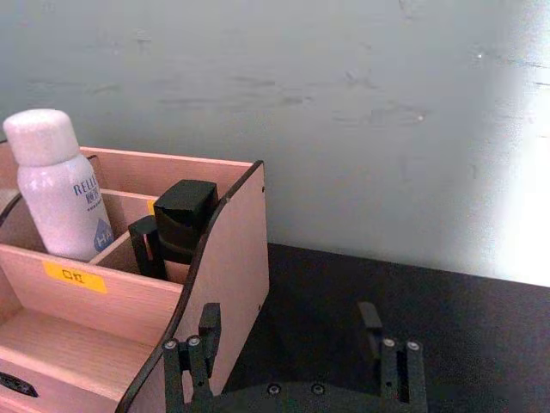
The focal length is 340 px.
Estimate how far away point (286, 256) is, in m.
0.381
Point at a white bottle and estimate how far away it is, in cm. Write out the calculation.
Location: (60, 190)
Opposite edges: (26, 111), (91, 257)
Apparent span = √((91 - 26)² + (257 - 111)²) = 160 px
True span ≈ 10.1 cm
Distance = focal length · true span / apparent span = 340 · 10.1 / 160 = 21.5 cm
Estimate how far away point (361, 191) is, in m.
0.354
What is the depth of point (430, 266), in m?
0.371
